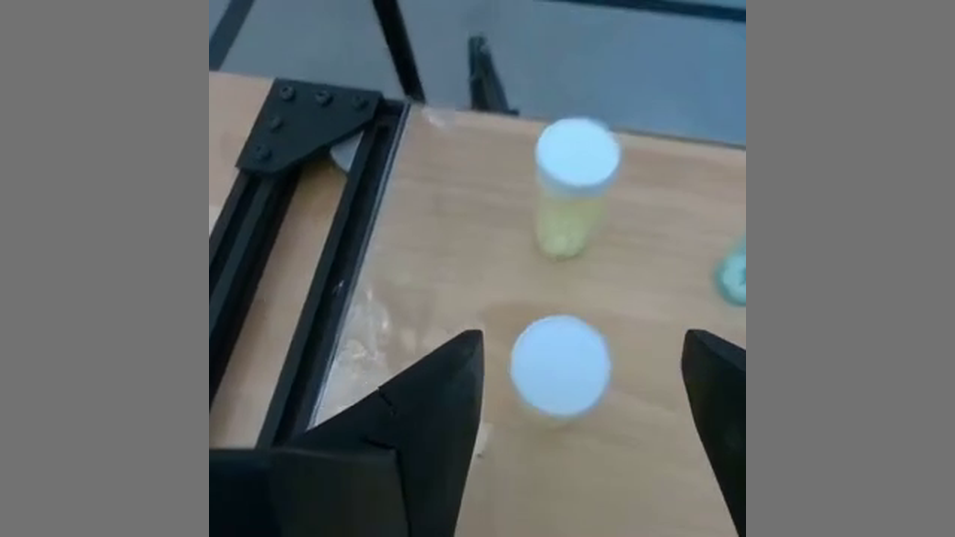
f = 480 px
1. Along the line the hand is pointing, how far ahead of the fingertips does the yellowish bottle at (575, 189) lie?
Roughly 5.7 cm ahead of the tips.
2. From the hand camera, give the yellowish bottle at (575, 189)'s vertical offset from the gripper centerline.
It's 2.8 cm up.
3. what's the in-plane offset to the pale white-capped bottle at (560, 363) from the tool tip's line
The offset is 0.4 cm to the left and 1.1 cm down.
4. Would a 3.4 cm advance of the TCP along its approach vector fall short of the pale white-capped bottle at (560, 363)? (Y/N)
N
